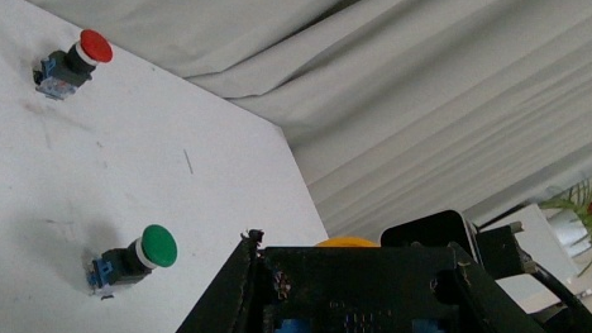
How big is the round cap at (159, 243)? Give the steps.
True size ~ 3.3 cm
Edges: (159, 226), (159, 265)
Size in the image = 265 - 226 = 39 px
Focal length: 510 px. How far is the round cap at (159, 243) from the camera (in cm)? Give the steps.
Depth = focal length * true size / size in the image = 510 * 3.3 / 39 = 43.2 cm
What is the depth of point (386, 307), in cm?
8.3
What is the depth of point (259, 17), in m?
0.695
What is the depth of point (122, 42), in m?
0.662
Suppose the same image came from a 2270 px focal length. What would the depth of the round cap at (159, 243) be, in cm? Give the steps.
Depth = focal length * true size / size in the image = 2270 * 3.3 / 39 = 192.1 cm
